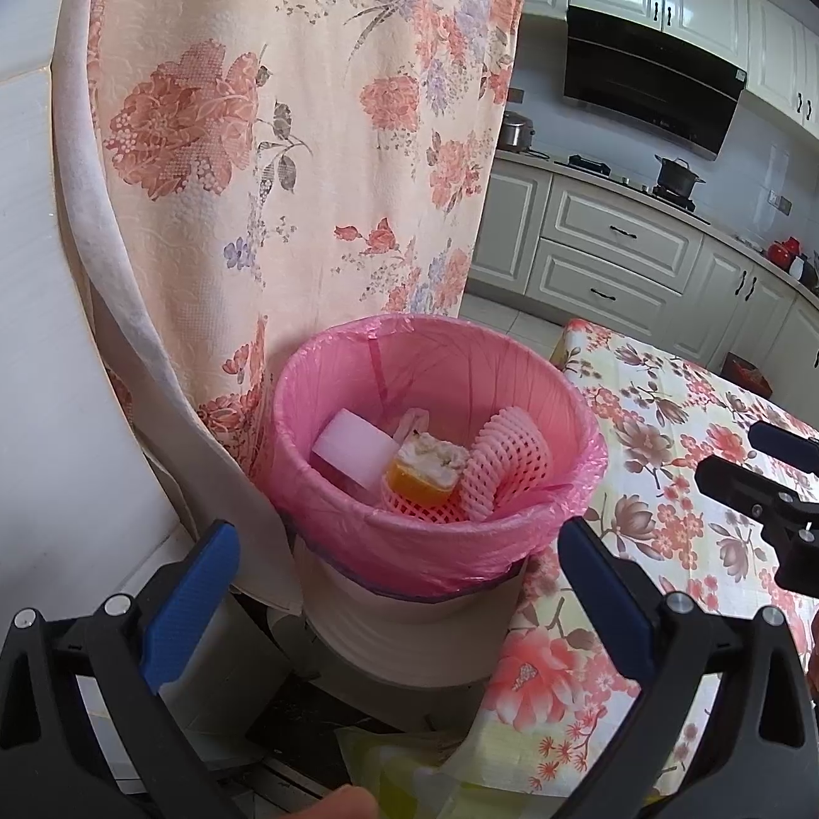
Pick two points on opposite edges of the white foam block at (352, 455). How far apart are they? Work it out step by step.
Actual span ≈ 5.1 cm
Edge pixels: (341, 472), (372, 425)
Span in the image = sqrt((372 - 341)^2 + (472 - 425)^2) = 56 px
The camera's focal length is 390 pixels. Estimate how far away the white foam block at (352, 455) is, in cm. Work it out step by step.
Depth = focal length * actual span / span in the image = 390 * 5.1 / 56 = 35.5 cm
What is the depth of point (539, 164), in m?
1.366
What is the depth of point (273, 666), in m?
0.561
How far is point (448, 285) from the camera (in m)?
0.670
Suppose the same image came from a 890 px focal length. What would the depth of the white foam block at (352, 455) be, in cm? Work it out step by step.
Depth = focal length * actual span / span in the image = 890 * 5.1 / 56 = 81.1 cm
